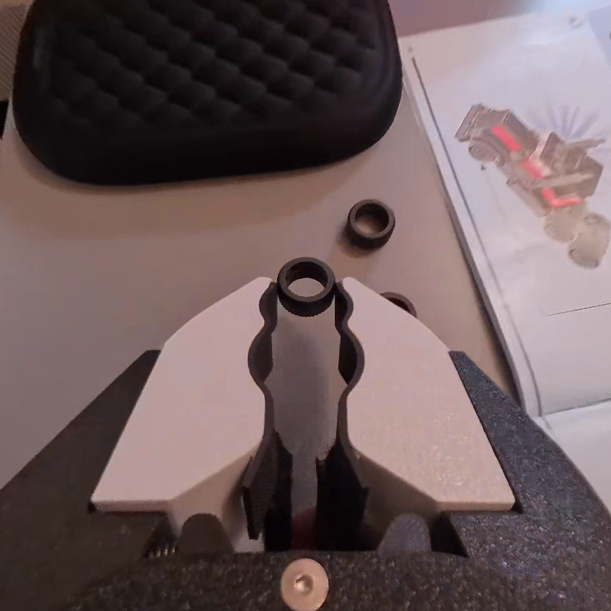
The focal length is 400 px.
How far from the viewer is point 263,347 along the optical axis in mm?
102

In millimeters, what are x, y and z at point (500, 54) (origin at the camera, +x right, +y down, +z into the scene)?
(101, -129, 206)

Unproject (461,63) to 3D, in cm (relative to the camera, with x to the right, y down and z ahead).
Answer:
(8.1, -12.4, 20.6)

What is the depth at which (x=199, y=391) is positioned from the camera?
84mm

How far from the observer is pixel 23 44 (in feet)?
0.64

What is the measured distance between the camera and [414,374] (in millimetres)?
88

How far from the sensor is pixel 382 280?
0.17m

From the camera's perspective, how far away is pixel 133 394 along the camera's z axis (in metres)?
0.08

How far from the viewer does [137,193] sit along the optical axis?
0.19 m

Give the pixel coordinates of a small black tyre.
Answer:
(306, 288)

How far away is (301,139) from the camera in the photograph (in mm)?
178
